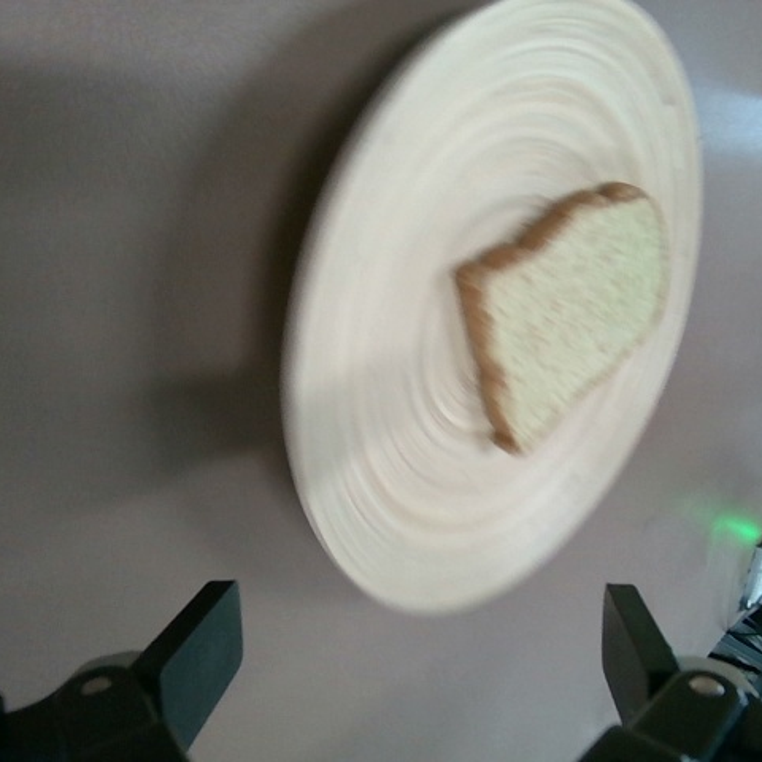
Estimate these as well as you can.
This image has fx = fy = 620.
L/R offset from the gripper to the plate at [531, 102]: Right 1.6 inches
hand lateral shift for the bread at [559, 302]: Right 2.5 inches
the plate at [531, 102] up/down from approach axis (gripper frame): Up 7.0 inches
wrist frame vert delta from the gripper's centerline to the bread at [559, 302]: Up 3.7 inches
